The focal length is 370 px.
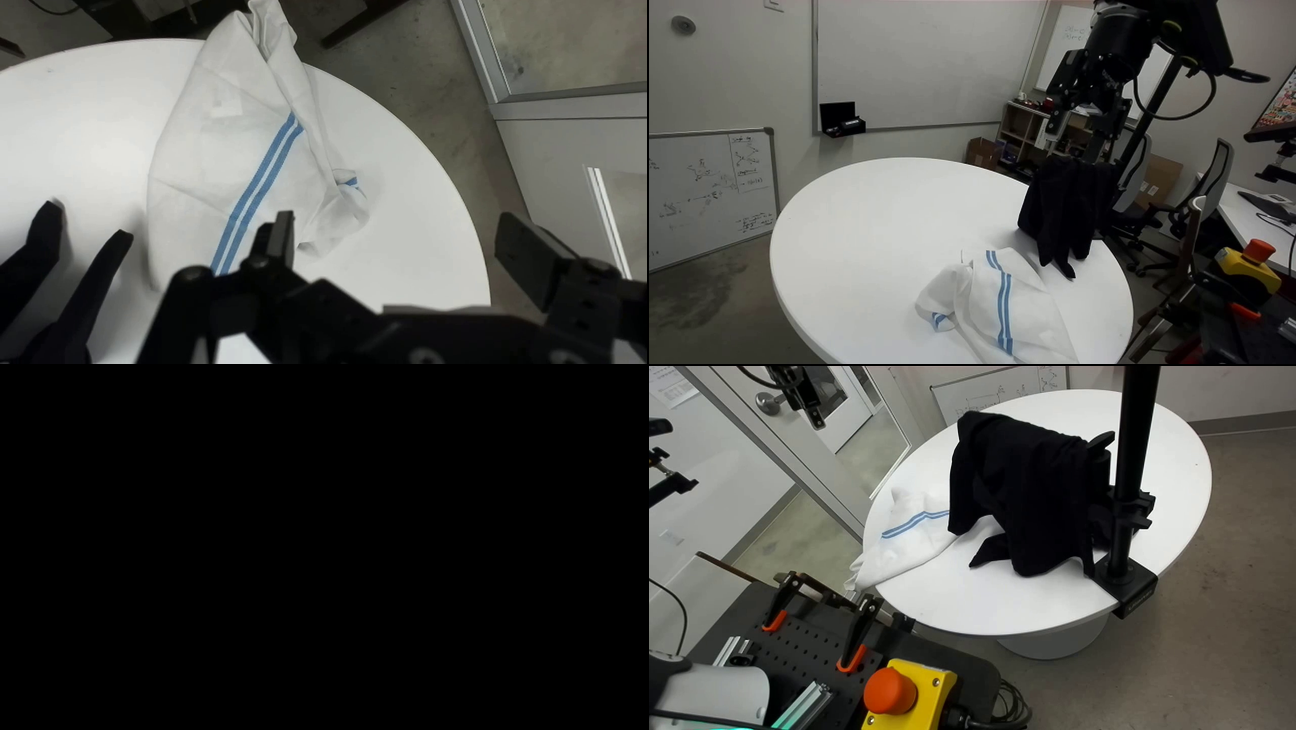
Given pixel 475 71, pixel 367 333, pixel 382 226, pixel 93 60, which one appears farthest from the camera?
pixel 475 71

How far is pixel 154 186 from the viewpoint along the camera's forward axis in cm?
44.4

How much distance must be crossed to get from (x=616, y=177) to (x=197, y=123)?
4.453ft

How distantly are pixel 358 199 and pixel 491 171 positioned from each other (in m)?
1.07

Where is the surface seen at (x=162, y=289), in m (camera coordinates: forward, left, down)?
(0.464, 0.202, 0.133)

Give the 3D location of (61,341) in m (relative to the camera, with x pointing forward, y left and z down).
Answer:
(0.304, 0.216, 0.130)

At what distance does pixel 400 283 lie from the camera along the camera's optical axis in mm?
551

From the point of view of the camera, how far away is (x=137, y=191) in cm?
44.1

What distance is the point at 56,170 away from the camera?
1.360 feet

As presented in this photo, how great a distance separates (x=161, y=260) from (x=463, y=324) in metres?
0.44

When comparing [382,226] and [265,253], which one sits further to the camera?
[382,226]

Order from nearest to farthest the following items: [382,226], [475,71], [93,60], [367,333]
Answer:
[367,333] → [93,60] → [382,226] → [475,71]

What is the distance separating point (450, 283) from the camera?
1.888 ft

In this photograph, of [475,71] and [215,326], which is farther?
[475,71]

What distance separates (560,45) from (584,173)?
572 millimetres

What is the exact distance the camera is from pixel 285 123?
0.47 meters

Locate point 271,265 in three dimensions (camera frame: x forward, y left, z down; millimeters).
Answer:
(115, 17, 25)

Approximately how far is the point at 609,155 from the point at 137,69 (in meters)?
1.20

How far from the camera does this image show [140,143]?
1.420 feet

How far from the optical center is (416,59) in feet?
4.15

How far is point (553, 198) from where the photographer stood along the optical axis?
132.2cm

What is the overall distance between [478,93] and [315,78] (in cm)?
106.8
